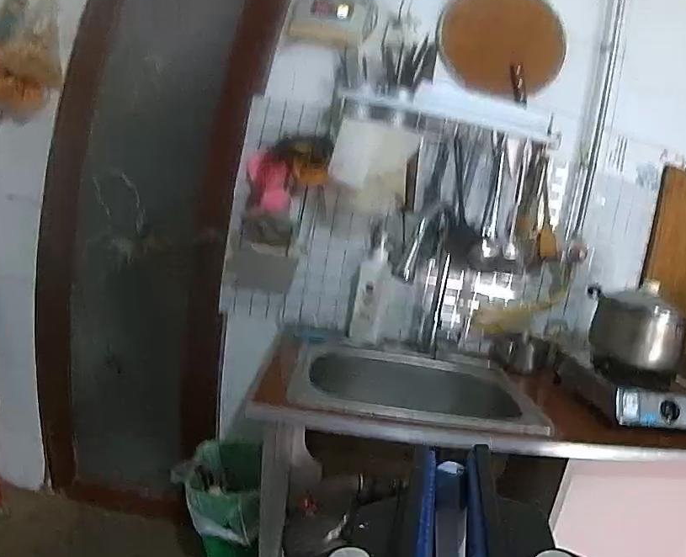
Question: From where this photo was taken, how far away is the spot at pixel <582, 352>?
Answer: About 1.22 m.

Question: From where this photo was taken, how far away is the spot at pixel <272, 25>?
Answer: About 1.33 m.

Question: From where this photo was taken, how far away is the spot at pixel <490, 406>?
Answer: About 1.01 m.

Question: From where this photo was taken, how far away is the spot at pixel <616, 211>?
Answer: About 1.36 m.

